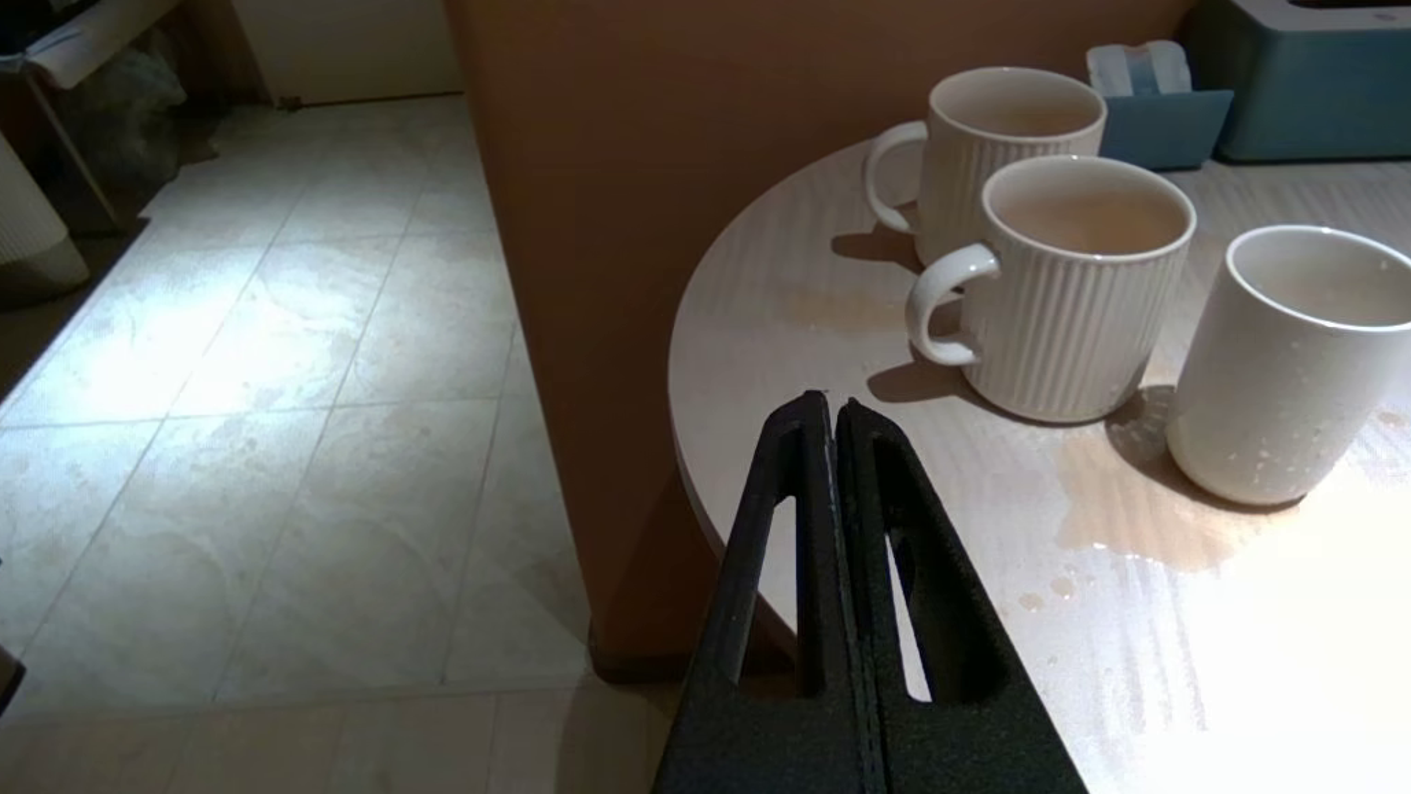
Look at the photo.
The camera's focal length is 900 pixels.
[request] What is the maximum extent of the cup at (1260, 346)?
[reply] I'd say 12.0 cm.
